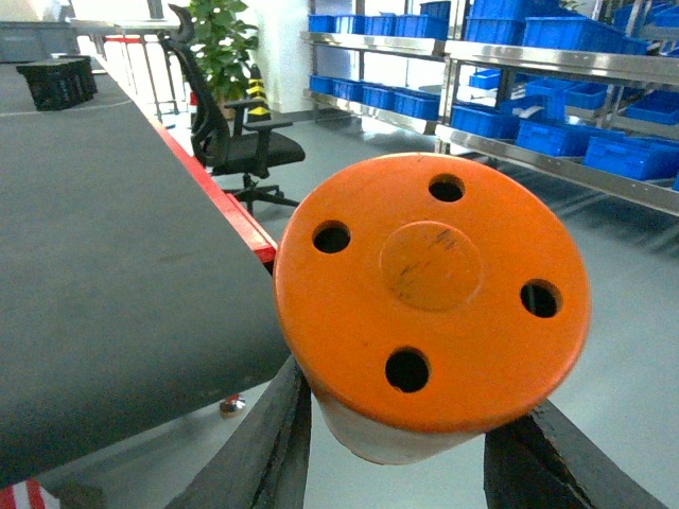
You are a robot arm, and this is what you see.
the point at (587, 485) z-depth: 3 inches
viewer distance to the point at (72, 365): 15 inches
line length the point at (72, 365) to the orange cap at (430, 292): 17 inches
